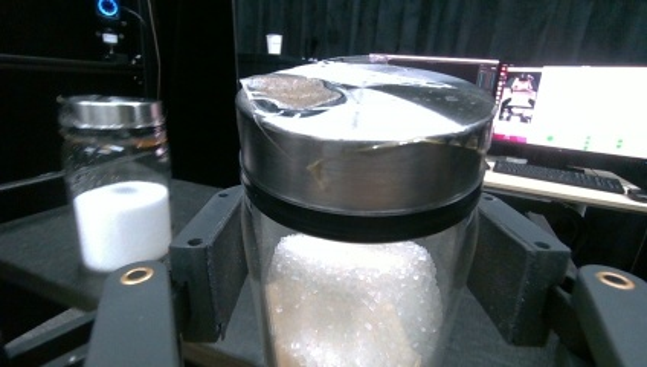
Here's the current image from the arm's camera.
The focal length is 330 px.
Input: depth of the spot at (547, 198)
A rough figure will do.
Output: 1.3m
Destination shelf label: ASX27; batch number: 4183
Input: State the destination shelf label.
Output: The destination shelf label is ASX27.
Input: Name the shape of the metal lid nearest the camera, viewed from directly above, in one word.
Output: Round
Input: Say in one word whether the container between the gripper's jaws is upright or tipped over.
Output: Upright
Input: Depth comparison between the spot at (78, 69) and the spot at (301, 43): which is farther?
Output: The spot at (301, 43)
Input: What is the Euclidean distance between the spot at (78, 69) and the point at (572, 100)? A rough figure will do.
Output: 2.1m
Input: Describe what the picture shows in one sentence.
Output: A robot gripper's dark jaws are on either side of a clear jar of white granules with a metal lid, with another jar of white contents to the left and a computer screen and keyboard in the background.
Input: What's the distance to the point at (572, 100) from the camera position? A rough figure will do.
Output: 1.6m
